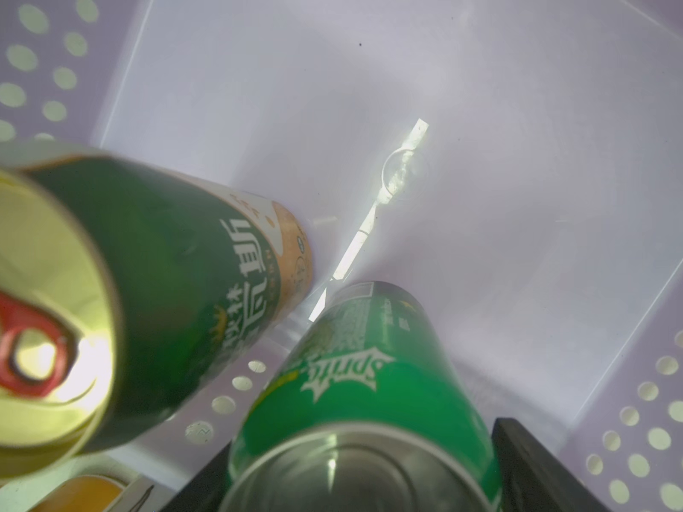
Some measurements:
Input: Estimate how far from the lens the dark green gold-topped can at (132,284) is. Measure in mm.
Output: 56 millimetres
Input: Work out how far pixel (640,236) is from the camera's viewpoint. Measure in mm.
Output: 147 millimetres
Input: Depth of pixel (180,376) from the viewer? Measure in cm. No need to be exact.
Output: 7 centimetres
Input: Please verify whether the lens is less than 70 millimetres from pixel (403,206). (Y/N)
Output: N
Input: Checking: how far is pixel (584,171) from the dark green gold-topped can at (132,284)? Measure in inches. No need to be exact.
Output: 8 inches
